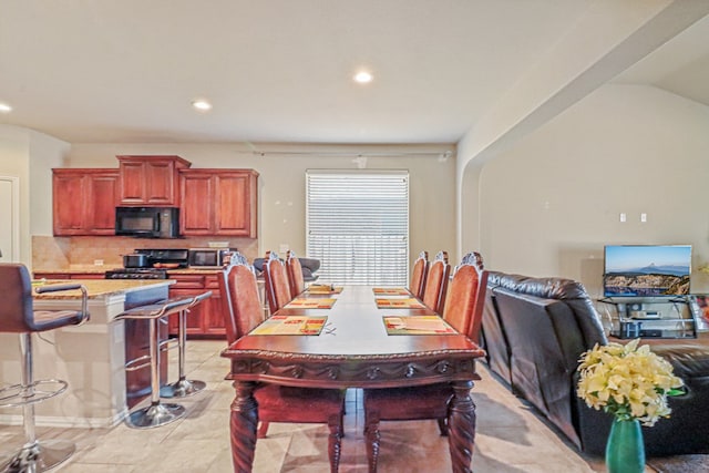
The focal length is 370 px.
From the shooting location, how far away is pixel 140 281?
9.78 ft

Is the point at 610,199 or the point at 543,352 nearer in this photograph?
the point at 543,352

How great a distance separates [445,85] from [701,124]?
461 cm

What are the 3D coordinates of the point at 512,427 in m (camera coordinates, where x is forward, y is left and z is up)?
(2.41, -1.04, -1.25)

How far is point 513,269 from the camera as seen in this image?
5.03 m

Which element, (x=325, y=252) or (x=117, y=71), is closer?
(x=117, y=71)

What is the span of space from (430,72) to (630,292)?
416 cm

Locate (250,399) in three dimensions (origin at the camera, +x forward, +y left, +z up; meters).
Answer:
(1.56, 0.44, -0.69)

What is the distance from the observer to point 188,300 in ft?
9.31

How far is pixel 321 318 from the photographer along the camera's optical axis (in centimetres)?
212

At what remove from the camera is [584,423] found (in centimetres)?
199

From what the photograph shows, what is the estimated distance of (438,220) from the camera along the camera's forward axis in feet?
17.0

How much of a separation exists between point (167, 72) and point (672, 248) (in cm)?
626

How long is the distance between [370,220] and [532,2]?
11.1ft

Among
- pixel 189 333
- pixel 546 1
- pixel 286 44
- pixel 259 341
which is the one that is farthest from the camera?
pixel 189 333

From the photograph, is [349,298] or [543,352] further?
[349,298]

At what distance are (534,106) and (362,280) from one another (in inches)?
125

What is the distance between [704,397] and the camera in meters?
1.94

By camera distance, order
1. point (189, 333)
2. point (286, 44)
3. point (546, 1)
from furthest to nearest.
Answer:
point (189, 333)
point (286, 44)
point (546, 1)

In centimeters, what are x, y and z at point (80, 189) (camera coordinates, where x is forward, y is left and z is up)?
(475, 355, 60)

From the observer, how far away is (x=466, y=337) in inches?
68.7

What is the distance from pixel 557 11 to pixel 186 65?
2596 mm

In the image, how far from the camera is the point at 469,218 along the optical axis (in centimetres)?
479
